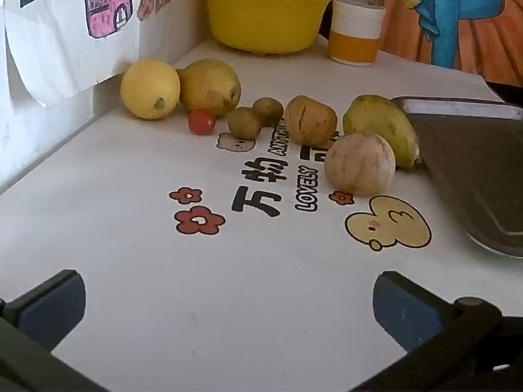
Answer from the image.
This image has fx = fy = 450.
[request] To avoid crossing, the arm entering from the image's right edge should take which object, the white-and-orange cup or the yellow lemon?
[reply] the white-and-orange cup
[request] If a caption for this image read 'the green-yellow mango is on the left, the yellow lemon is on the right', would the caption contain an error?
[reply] yes
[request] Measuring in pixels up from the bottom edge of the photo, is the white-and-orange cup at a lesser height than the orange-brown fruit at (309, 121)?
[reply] no
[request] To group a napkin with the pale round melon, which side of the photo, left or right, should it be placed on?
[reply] right
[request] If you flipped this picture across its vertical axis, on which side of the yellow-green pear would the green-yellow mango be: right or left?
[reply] left
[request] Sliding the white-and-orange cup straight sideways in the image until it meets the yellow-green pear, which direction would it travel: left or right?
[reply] left
